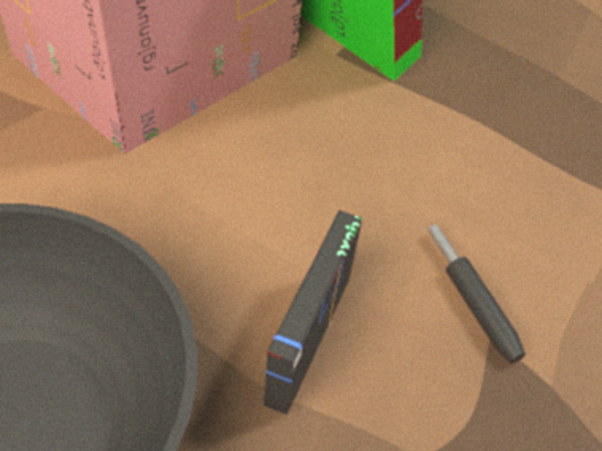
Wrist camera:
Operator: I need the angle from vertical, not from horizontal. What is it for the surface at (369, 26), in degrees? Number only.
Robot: 16
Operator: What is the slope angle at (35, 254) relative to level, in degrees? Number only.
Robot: 64
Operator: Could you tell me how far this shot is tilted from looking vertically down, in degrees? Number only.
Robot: 39
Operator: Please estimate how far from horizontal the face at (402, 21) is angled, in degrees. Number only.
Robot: 90
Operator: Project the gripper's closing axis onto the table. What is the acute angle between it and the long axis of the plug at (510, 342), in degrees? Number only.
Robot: 64
